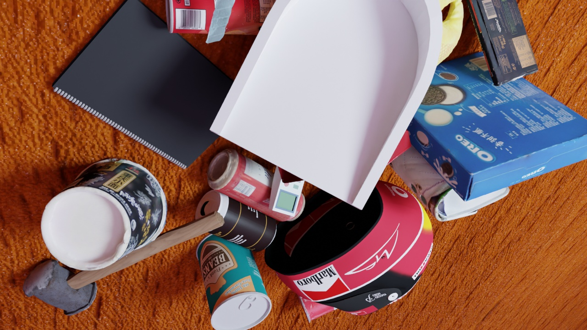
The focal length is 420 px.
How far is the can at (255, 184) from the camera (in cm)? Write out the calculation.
Edges: (209, 163), (302, 208)
Actual span: about 16.5 cm
Span in the image = sqrt((302 - 209)^2 + (208 - 163)^2) = 103 px
Distance from the camera = focal length * actual span / span in the image = 420 * 16.5 / 103 = 67.3 cm
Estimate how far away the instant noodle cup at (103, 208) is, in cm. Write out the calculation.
Edges: (45, 245), (158, 182)
Actual span: about 16.8 cm
Span in the image = sqrt((158 - 45)^2 + (245 - 182)^2) = 129 px
Distance from the camera = focal length * actual span / span in the image = 420 * 16.8 / 129 = 54.7 cm
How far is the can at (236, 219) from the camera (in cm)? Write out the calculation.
Edges: (197, 204), (272, 240)
Actual span: about 13.8 cm
Span in the image = sqrt((272 - 197)^2 + (240 - 204)^2) = 83 px
Distance from the camera = focal length * actual span / span in the image = 420 * 13.8 / 83 = 69.8 cm
